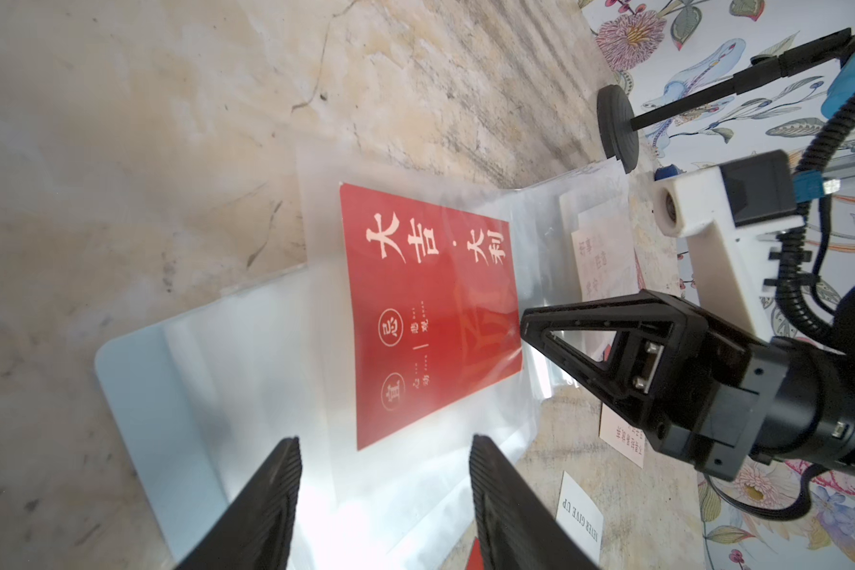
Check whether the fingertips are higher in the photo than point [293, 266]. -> No
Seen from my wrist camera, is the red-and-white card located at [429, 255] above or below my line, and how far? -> Up 2.2cm
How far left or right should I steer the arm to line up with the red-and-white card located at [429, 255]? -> Right 2.1cm
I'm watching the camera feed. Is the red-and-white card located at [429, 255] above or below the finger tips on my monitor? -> Above
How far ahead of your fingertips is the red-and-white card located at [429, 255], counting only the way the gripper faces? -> About 8.8cm
